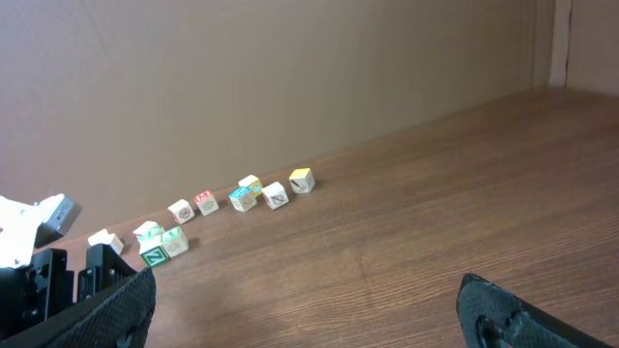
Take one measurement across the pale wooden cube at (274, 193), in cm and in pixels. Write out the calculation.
Actual span ≈ 3.9 cm
Edge pixels: (270, 184), (280, 206)
Span in pixels = √((280 − 270)² + (206 − 184)²) = 24 px
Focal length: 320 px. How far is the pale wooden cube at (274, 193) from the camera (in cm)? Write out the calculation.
Depth = focal length × actual span ÷ span in pixels = 320 × 3.9 ÷ 24 = 52.0 cm
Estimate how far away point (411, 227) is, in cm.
37.7
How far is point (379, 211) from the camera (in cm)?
42.4
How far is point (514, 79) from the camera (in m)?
0.61
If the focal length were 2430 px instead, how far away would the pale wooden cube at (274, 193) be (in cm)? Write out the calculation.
Depth = focal length × actual span ÷ span in pixels = 2430 × 3.9 ÷ 24 = 394.9 cm
